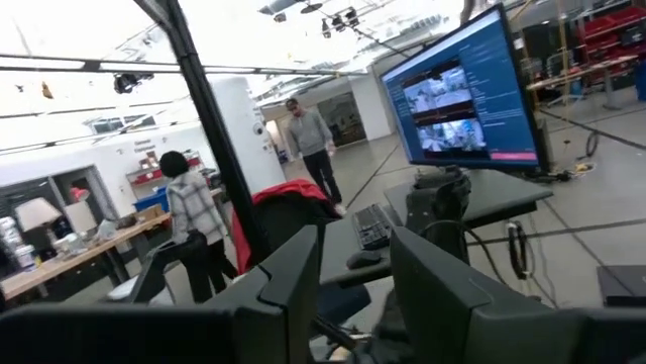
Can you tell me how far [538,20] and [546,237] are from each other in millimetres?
4486

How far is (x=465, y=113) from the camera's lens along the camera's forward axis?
1010 mm

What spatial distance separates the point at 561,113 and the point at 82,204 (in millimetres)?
6711

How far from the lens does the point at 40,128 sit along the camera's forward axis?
438.7cm

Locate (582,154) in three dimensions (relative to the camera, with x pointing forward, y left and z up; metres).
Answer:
(3.759, -3.013, 0.331)

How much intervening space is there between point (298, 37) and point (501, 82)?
4930mm

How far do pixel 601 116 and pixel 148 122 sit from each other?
722.7cm

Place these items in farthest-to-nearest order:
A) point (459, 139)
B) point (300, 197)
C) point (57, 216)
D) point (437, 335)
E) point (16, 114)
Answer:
point (16, 114) → point (57, 216) → point (300, 197) → point (459, 139) → point (437, 335)

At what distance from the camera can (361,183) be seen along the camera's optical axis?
5.204 m

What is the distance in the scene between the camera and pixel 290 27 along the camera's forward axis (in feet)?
16.443

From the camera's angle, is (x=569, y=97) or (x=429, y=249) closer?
(x=429, y=249)

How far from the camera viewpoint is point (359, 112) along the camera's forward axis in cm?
600.5

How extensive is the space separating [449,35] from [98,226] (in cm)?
305.9

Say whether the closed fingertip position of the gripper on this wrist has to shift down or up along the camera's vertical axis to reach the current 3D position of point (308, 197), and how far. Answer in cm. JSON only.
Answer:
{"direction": "down", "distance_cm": 6.5}

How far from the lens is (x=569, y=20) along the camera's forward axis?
5.247 metres

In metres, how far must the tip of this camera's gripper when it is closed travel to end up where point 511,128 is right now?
0.916

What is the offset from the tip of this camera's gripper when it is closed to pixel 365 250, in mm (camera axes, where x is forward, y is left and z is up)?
(1071, -143, -224)

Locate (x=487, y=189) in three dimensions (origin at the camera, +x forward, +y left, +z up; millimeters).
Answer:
(1181, -593, -25)

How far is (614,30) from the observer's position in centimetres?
510.6

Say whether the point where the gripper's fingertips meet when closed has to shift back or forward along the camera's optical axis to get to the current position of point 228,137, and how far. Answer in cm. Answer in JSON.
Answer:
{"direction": "forward", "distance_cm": 53.4}

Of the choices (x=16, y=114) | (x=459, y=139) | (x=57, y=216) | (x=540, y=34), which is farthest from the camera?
(x=540, y=34)

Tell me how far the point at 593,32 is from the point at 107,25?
6883 mm

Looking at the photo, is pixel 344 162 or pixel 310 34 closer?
pixel 310 34

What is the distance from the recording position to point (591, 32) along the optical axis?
16.982 feet

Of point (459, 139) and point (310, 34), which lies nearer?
point (459, 139)

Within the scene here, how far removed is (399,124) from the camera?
144.3 cm

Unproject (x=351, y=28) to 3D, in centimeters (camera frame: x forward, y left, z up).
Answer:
(532.9, -46.6, 251.2)
